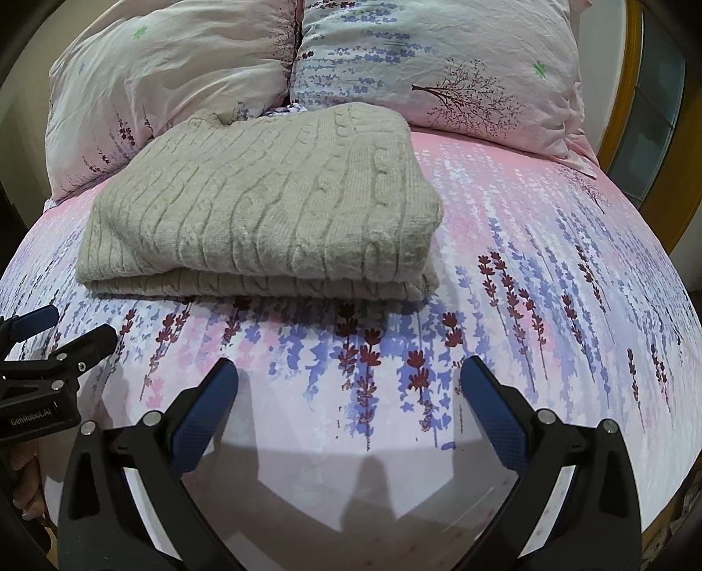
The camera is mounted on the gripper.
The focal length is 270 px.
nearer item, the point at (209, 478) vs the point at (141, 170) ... the point at (209, 478)
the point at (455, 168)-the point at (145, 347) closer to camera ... the point at (145, 347)
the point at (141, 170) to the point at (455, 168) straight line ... 264 millimetres
